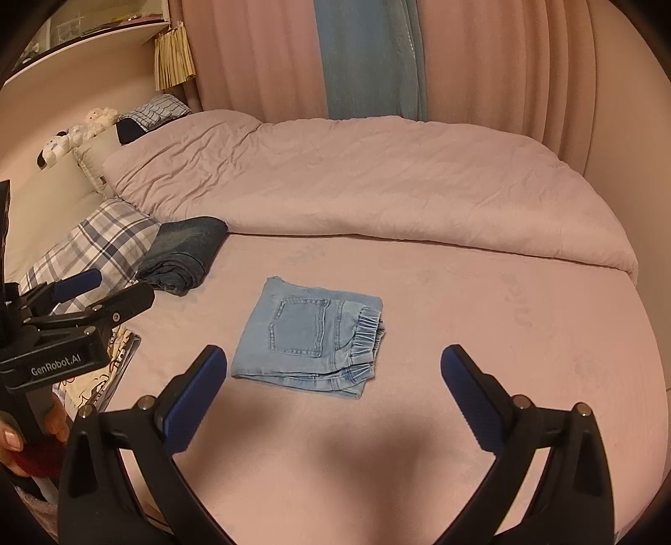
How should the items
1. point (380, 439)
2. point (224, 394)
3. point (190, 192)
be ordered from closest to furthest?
point (380, 439)
point (224, 394)
point (190, 192)

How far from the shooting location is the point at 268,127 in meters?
1.02

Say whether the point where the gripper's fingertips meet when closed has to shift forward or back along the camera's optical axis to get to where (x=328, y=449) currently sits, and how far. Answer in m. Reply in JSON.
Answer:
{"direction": "forward", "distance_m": 0.149}

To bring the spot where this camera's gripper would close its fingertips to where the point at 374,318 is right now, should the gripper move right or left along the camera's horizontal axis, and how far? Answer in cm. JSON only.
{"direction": "right", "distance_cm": 5.5}

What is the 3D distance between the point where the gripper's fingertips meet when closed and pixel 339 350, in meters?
0.23

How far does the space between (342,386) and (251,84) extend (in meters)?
1.43

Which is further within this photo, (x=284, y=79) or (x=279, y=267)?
(x=284, y=79)

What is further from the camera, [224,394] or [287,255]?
[287,255]

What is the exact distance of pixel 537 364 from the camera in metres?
0.30

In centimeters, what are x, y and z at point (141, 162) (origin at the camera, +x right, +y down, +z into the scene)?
(-68.6, -39.2, 65.4)

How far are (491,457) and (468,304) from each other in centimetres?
26.3

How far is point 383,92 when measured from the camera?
3.037 ft

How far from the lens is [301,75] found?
0.97 metres

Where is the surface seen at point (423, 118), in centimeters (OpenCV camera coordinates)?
(37.9, -66.9, 92.5)

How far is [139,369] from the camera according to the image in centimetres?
38.2

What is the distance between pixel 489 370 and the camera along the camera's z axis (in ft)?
1.04

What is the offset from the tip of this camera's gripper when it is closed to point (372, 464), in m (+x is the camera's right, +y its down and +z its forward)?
(0.045, 0.205, 0.127)

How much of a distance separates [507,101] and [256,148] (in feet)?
3.68

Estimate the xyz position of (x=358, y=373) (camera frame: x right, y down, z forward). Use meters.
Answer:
(0.032, 0.138, 0.337)

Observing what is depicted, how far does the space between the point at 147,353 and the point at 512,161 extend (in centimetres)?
111.8

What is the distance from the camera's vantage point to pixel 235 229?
633 millimetres

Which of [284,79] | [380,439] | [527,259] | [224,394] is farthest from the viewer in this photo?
[284,79]

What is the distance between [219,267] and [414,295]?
433mm

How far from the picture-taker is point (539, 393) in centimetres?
26.5

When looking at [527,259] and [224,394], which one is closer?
[224,394]

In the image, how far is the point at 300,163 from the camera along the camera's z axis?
756 mm

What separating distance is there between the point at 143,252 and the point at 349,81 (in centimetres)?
108.5
